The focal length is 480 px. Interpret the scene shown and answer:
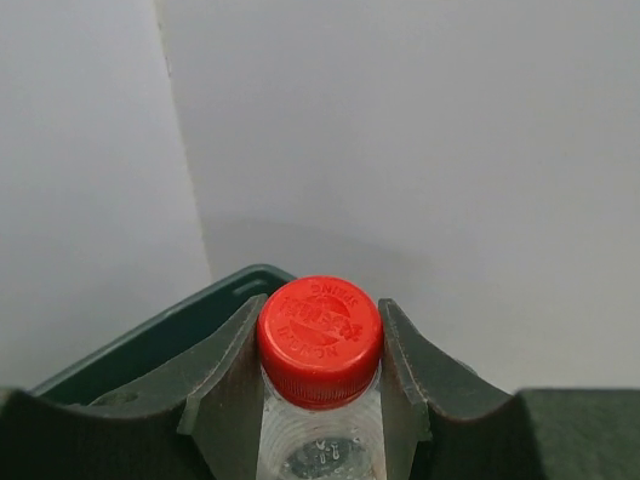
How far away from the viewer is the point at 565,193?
447mm

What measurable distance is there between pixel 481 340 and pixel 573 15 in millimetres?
367

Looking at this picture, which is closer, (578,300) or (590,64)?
(590,64)

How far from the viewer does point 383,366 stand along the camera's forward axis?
112 millimetres

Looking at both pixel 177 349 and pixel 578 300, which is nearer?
pixel 177 349

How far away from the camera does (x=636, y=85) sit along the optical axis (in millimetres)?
378

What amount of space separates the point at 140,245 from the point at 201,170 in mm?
124

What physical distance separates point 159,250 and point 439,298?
34.8 cm

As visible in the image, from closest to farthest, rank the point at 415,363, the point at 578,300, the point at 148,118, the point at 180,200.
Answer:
the point at 415,363
the point at 578,300
the point at 148,118
the point at 180,200

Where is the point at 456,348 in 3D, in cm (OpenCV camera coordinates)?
(17.5, 14.0, 60.0)

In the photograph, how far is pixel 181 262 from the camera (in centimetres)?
63.9

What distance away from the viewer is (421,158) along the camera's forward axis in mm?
490

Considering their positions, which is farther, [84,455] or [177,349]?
[177,349]

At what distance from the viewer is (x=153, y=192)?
566 mm

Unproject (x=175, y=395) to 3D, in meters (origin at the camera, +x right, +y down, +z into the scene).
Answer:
(-0.023, 0.025, 0.077)

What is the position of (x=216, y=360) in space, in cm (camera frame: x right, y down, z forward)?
(-2.0, 2.4, 9.5)

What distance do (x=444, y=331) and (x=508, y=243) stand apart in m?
0.155

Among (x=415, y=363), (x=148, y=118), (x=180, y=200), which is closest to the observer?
(x=415, y=363)

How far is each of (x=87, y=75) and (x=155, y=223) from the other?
0.183m

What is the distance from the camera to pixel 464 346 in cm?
59.2

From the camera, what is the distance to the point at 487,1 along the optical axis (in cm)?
39.4

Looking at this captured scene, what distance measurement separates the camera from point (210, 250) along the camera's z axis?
2.256ft

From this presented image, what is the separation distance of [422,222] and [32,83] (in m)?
0.392
